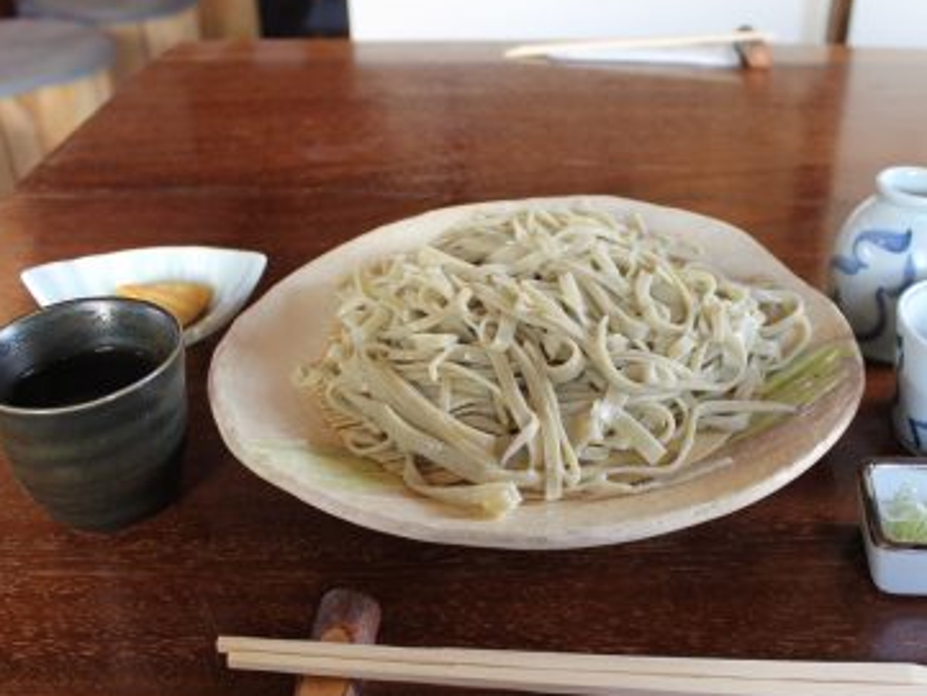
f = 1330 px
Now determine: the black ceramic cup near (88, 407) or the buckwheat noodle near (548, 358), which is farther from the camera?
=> buckwheat noodle
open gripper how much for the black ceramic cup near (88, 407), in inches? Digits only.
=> 2.9
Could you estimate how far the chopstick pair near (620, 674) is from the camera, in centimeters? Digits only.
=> 38.1
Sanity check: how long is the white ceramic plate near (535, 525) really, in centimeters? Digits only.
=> 21.1
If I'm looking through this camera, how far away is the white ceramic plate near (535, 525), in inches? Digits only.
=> 16.0
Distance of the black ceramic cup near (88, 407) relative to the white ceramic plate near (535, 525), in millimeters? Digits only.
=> 141
